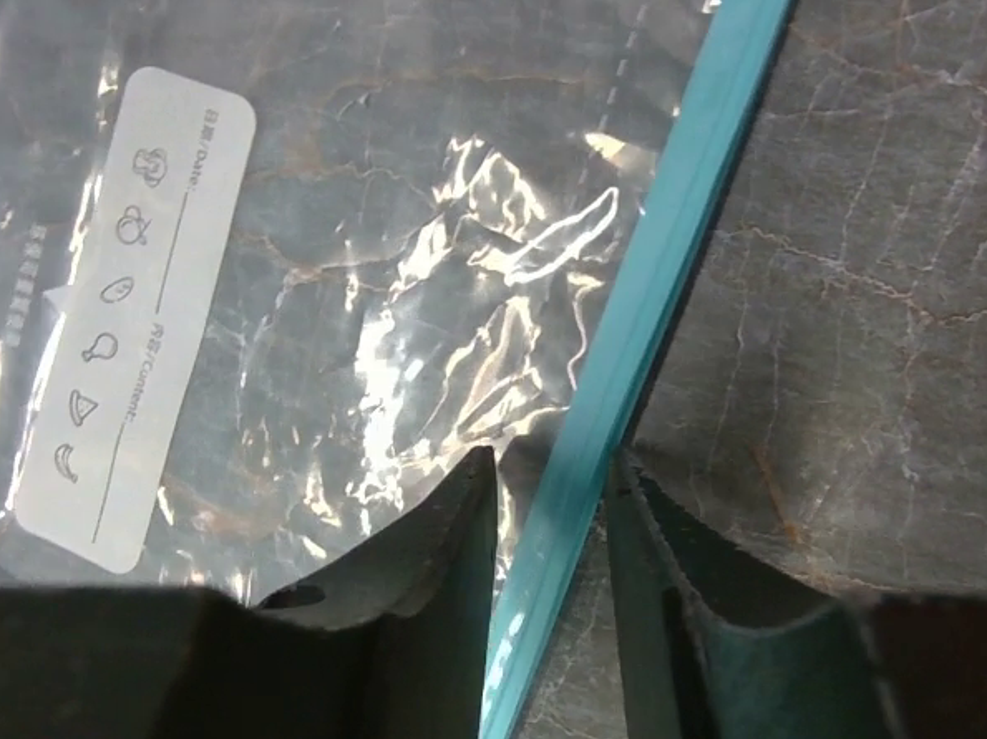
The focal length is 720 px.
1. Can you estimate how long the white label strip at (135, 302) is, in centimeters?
About 12.6 cm
